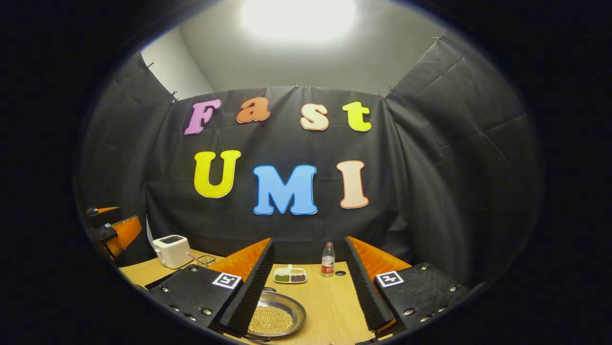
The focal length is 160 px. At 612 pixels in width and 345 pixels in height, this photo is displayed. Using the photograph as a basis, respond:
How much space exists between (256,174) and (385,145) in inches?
32.54

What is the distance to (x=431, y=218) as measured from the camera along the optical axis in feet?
1.833

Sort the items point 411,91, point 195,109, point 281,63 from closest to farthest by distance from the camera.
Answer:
point 411,91 → point 195,109 → point 281,63

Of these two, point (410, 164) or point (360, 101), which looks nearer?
point (410, 164)

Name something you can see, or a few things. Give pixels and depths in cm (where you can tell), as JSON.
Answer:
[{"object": "plastic bottle", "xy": [328, 259], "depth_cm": 61.4}, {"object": "shallow metal pot", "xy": [274, 314]}, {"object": "divided dish", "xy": [290, 275], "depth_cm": 61.6}, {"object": "wire basket", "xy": [205, 260]}, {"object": "white toaster", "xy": [171, 250]}, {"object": "wooden table", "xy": [325, 306]}]

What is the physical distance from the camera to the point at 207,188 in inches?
31.29

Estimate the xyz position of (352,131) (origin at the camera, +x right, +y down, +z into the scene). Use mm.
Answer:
(289, -327, 916)

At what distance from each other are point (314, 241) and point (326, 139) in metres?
0.677

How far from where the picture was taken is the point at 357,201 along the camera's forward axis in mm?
834

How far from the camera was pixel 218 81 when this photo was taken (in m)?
2.010

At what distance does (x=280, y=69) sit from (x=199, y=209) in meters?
2.474

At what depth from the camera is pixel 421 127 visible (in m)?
0.669

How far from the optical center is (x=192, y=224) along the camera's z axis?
0.749 metres

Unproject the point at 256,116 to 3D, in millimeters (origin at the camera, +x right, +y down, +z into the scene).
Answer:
(-329, -440, 899)

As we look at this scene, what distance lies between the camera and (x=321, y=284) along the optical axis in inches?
21.30

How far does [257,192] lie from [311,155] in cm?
38.6

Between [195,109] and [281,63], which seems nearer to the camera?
[195,109]

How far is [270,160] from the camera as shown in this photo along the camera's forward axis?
855mm
